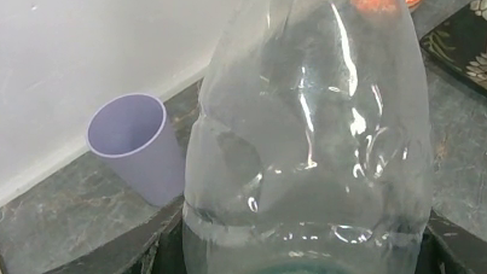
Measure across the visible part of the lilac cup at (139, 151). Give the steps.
True span ~ 7.8 cm
Endpoints: (119, 174), (168, 121)
Apparent span = sqrt((168 - 119)**2 + (174 - 121)**2) = 72 px
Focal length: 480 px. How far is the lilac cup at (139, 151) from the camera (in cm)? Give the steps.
Distance from the camera = focal length * true span / apparent span = 480 * 7.8 / 72 = 52.0 cm
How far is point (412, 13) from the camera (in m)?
0.747
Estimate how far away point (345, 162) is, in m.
0.087
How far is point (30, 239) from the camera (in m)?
0.575
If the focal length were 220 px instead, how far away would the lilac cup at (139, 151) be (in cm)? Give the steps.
Distance from the camera = focal length * true span / apparent span = 220 * 7.8 / 72 = 23.8 cm
